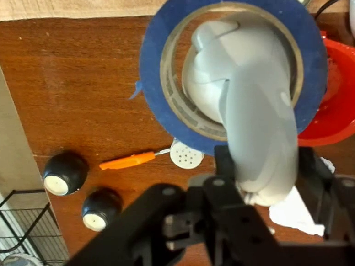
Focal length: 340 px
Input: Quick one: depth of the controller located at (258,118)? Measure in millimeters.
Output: ~150 millimeters.
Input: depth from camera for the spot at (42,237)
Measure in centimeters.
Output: ~180.5 centimeters.
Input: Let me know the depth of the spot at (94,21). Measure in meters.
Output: ~0.451 meters.
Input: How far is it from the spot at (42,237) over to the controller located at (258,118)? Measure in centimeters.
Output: ~189.4 centimeters.
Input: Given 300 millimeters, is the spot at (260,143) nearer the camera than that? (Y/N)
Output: Y.
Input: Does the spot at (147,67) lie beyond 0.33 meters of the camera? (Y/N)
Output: N.
